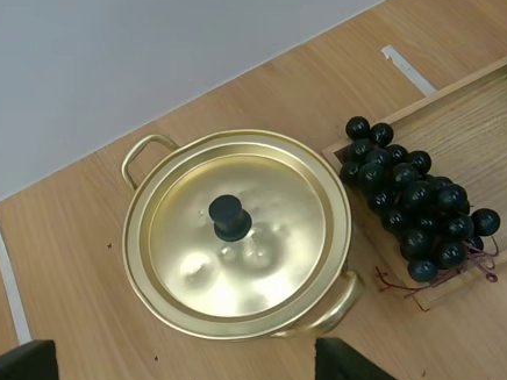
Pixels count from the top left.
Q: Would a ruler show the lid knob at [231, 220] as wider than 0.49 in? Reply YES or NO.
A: YES
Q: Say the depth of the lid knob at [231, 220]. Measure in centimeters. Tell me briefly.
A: The camera is separated from the lid knob at [231, 220] by 31 cm.
